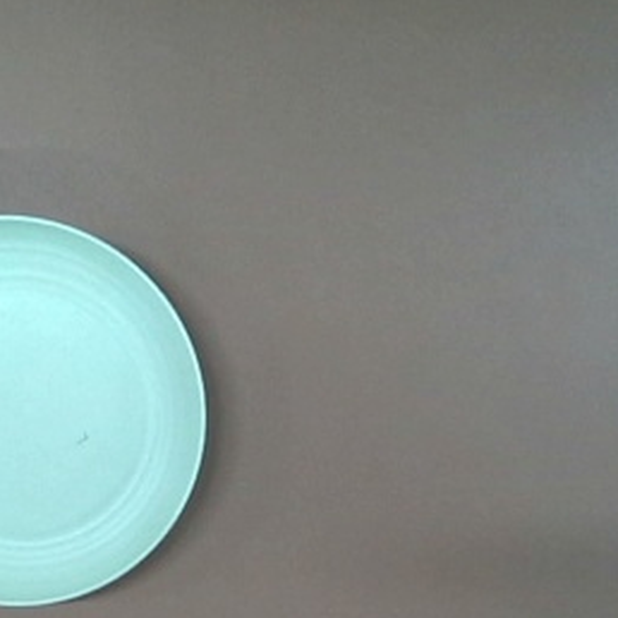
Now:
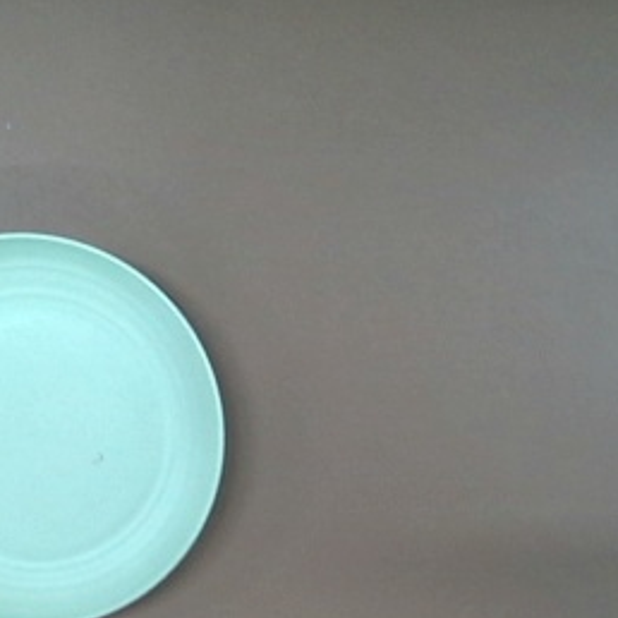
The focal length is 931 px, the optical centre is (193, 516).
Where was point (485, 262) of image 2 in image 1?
[462, 241]
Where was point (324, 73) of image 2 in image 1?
[302, 54]
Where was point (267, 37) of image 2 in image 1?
[245, 19]
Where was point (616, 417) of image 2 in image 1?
[594, 394]
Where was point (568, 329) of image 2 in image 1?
[546, 307]
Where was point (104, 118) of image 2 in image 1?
[85, 101]
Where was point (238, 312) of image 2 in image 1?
[219, 293]
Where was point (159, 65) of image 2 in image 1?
[139, 49]
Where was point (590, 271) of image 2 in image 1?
[567, 250]
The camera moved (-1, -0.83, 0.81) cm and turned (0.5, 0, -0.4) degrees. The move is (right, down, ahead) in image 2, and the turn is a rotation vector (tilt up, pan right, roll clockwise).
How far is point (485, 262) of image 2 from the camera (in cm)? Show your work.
Match in image 1: (462, 241)
Lens distortion: small
Without the rotation = (462, 241) rotated by (-0.5, 0, 0.4) degrees = (463, 252)
Disparity in x = 463 - 485 = -22 px
Pixels from centre = 463 - 193 = 270 px
Depth = (focal length · move right - pixels from centre · move ahead) / disparity = (931 · (-1) - 270 · 0.81) / (-22) = (-931 - 218.7) / (-22) = -1149.7 / (-22) = 52.3 cm
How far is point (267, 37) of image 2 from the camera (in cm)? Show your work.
Match in image 1: (245, 19)
Lens distortion: small
Without the rotation = (245, 19) rotated by (-0.5, 0, 0.4) degrees = (248, 30)
Disparity in x = 248 - 267 = -19 px
Pixels from centre = 248 - 193 = 55 px
Depth = (focal length · move right - pixels from centre · move ahead) / disparity = (931 · (-1) - 55 · 0.81) / (-19) = (-931 - 44.55) / (-19) = -975.55 / (-19) = 51.3 cm
